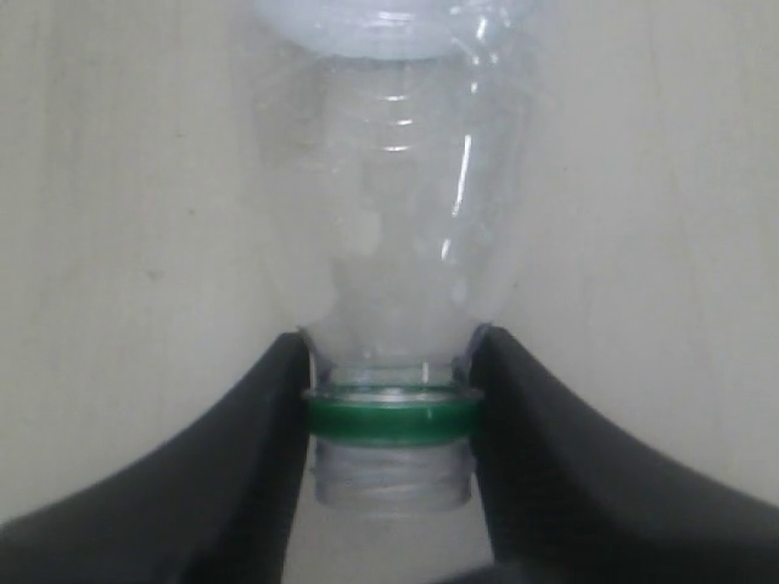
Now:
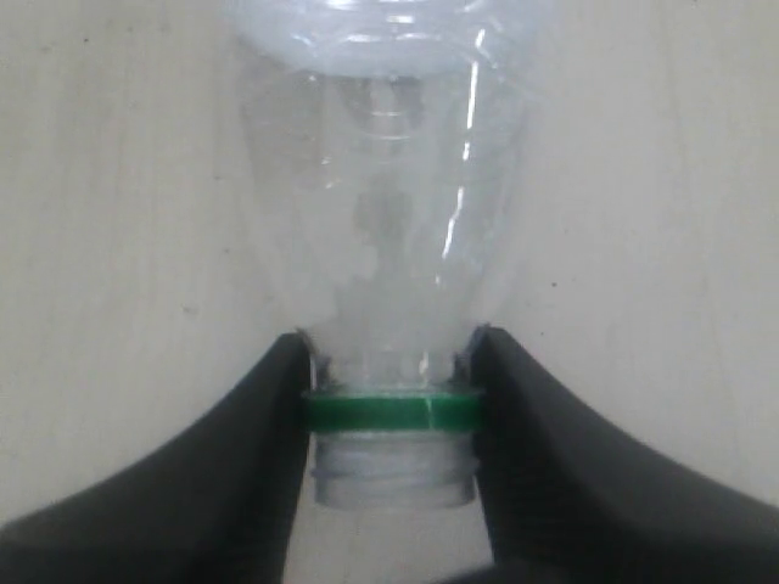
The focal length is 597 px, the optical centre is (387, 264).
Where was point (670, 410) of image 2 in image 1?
[656, 353]
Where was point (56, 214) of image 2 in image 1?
[19, 173]
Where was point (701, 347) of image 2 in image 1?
[688, 288]
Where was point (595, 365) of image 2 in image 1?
[580, 310]
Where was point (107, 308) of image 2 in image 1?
[76, 268]
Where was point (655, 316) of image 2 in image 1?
[640, 259]
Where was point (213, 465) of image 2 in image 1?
on the gripper
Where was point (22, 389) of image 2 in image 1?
out of view
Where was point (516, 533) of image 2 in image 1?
on the gripper
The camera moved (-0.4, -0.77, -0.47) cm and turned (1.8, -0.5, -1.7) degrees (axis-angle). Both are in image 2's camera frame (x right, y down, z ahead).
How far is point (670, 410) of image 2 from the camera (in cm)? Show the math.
Match in image 1: (656, 353)
Lens distortion: small
Without the rotation = (656, 353) rotated by (-1.8, 0.5, 1.7) degrees = (661, 381)
Disparity in y = 381 - 410 = -29 px
Pixels from centre = 381 - 264 = 117 px
Depth = (focal length × move down - pixels from centre × move ahead) / disparity = (597 × (-0.77) - 117 × (-0.47)) / (-29) = (-459.69 - (-54.99)) / (-29) = -404.7 / (-29) = 14.0 cm
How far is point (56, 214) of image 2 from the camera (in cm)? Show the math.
Match in image 1: (19, 173)
Lens distortion: small
Without the rotation = (19, 173) rotated by (-1.8, 0.5, 1.7) degrees = (30, 182)
Disparity in y = 182 - 214 = -32 px
Pixels from centre = 182 - 264 = -82 px
Depth = (focal length × move down - pixels from centre × move ahead) / disparity = (597 × (-0.77) - (-82) × (-0.47)) / (-32) = (-459.69 - 38.54) / (-32) = -498.23 / (-32) = 15.6 cm
